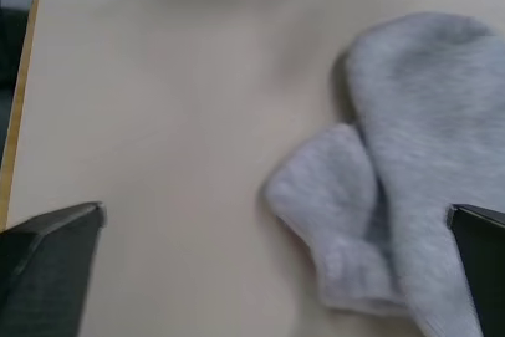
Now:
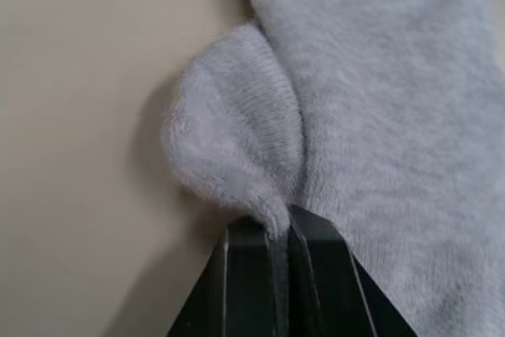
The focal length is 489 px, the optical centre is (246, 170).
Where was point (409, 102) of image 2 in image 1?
[466, 176]
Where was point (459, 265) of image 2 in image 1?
out of view
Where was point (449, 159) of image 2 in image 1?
out of view
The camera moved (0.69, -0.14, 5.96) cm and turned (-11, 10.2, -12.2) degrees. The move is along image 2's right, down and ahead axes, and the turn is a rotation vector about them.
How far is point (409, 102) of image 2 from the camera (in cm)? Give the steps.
Match in image 1: (466, 176)
Lens distortion: small
Without the rotation = (466, 176) rotated by (11, -10.2, 12.2) degrees = (374, 120)
Disparity in x = 374 - 409 = -35 px
Pixels from centre = 374 - 246 = 128 px
Depth = (focal length * move right - pixels from centre * move ahead) / disparity = (489 * 0.69 - 128 * 5.96) / (-35) = (337.41 - 762.88) / (-35) = -425.47 / (-35) = 12.2 cm
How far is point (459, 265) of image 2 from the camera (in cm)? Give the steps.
Match in image 1: out of view, so can't triangulate
Depth by eye: about 11.3 cm
